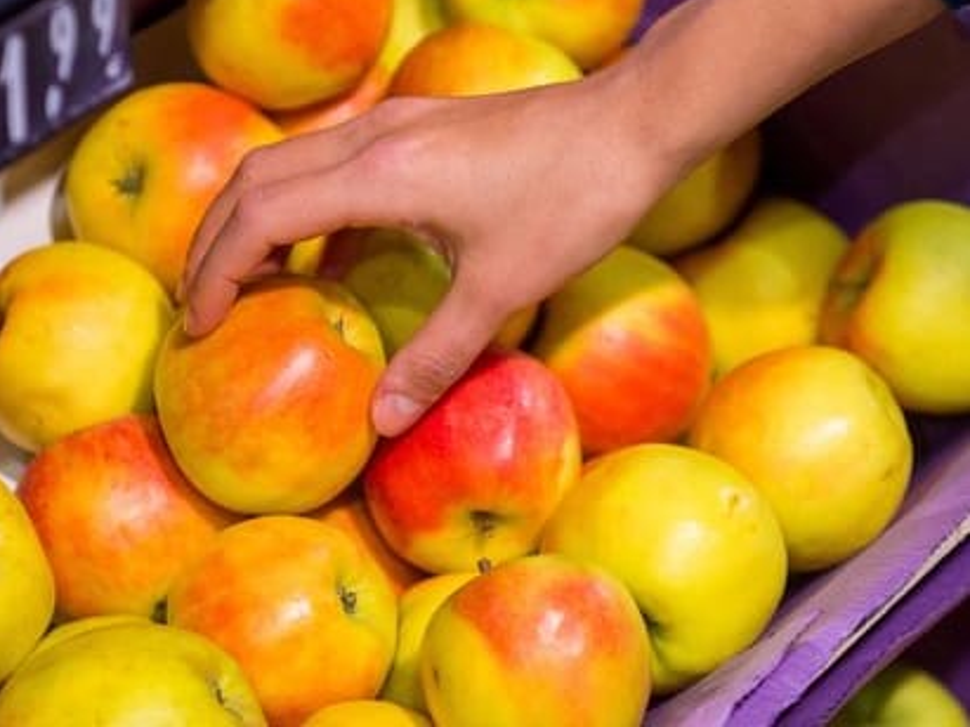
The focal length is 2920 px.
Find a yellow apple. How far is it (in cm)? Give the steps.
Position in the image: (678, 551)
Opposite edges: (600, 456), (754, 640)
Apparent span = √((754 − 600)² + (640 − 456)²) = 240 px
Real span ≈ 7.4 cm
Depth = focal length × real span / apparent span = 2920 × 7.4 / 240 = 90.0 cm
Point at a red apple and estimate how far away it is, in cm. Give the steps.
Position in the image: (272, 397)
Opposite edges: (208, 496), (343, 289)
Apparent span = √((343 − 208)² + (496 − 289)²) = 247 px
Real span ≈ 7.5 cm
Depth = focal length × real span / apparent span = 2920 × 7.5 / 247 = 88.7 cm
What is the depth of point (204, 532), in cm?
91.7
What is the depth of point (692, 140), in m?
0.883
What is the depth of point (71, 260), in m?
0.964
